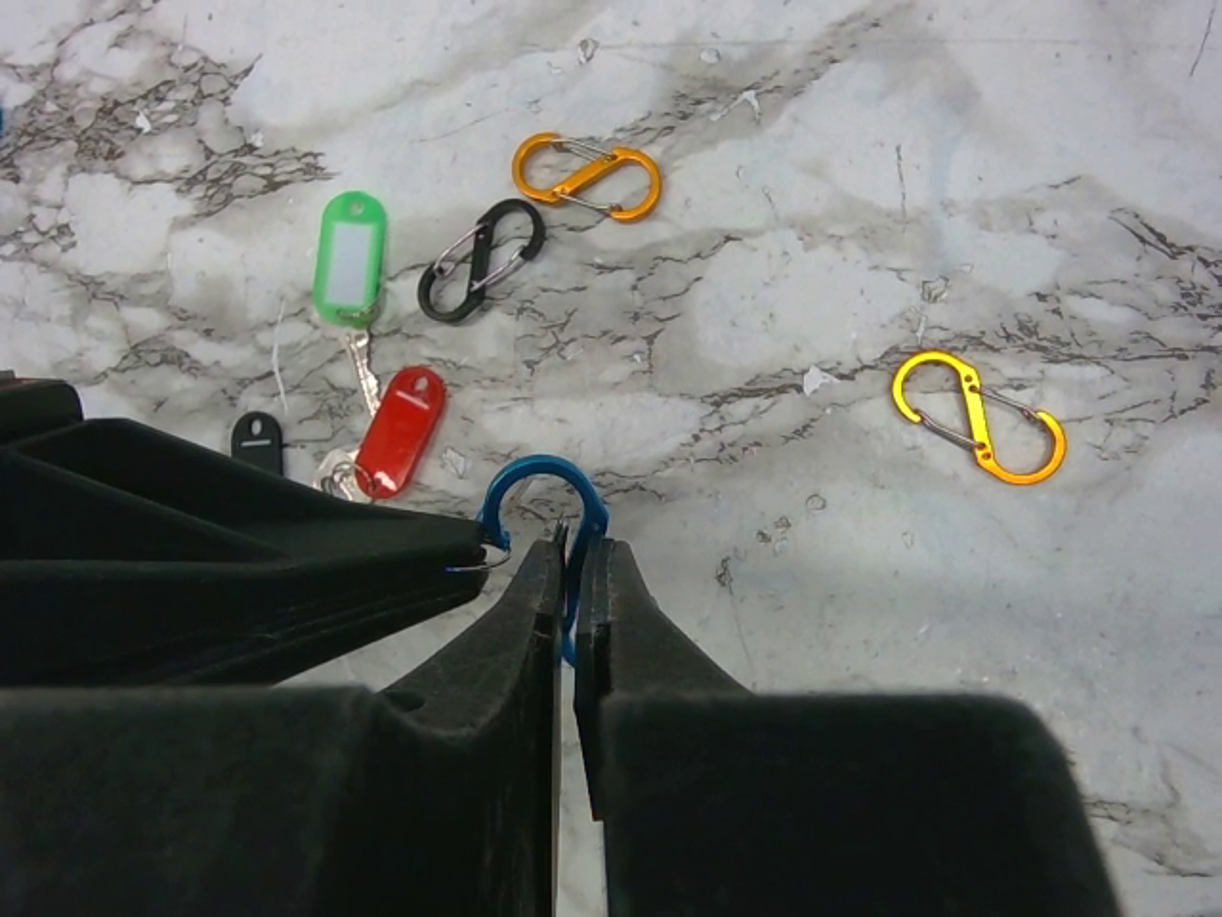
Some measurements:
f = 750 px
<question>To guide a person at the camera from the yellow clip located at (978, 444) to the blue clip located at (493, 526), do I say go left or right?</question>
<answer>left</answer>
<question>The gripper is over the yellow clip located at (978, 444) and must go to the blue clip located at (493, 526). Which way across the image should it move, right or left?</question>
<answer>left</answer>
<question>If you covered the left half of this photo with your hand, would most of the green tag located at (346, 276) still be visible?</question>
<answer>no</answer>
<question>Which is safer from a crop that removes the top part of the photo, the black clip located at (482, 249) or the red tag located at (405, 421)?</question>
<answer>the red tag</answer>
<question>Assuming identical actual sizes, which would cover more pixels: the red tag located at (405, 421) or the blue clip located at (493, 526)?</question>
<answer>the blue clip</answer>
